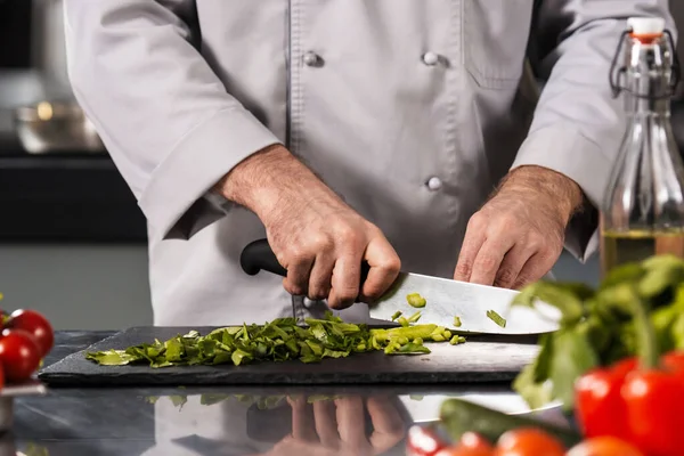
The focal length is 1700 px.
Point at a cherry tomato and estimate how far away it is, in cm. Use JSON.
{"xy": [34, 328], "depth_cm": 143.2}
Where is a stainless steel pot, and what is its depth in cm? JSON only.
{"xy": [56, 129], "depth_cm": 324.6}
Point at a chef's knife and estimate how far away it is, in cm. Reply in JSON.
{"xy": [437, 299], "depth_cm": 178.7}
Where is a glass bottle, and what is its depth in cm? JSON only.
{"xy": [643, 151], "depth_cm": 146.3}
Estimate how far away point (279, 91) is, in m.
1.994
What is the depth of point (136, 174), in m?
2.010
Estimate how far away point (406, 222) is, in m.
2.012
